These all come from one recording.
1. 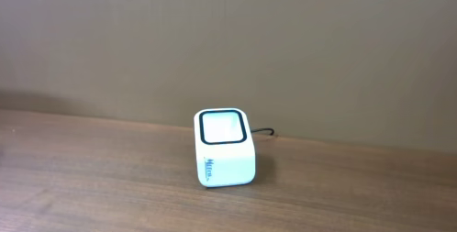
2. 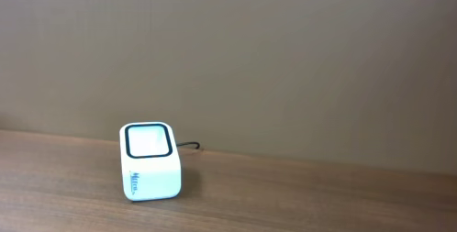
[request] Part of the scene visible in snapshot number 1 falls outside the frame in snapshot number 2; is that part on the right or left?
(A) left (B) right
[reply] A
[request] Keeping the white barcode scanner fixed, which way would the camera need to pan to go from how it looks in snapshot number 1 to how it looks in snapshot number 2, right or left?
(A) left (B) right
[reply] B
